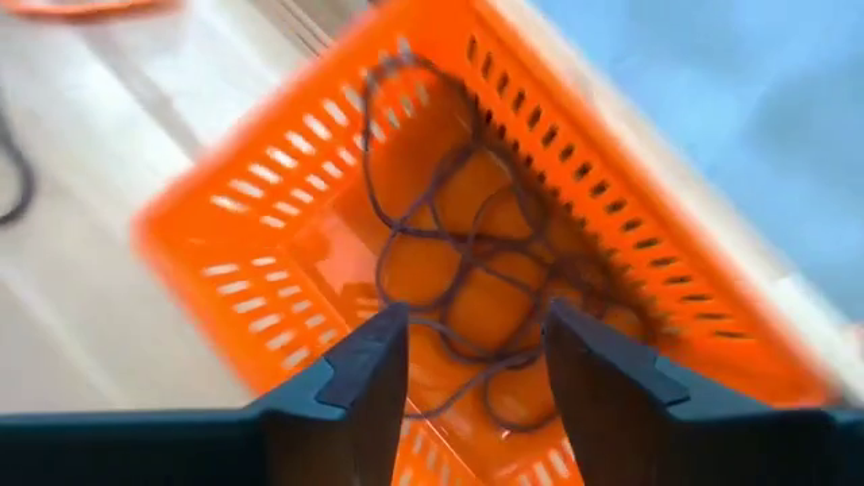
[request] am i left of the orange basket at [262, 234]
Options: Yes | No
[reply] No
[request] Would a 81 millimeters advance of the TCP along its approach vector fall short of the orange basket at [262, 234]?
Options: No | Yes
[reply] No
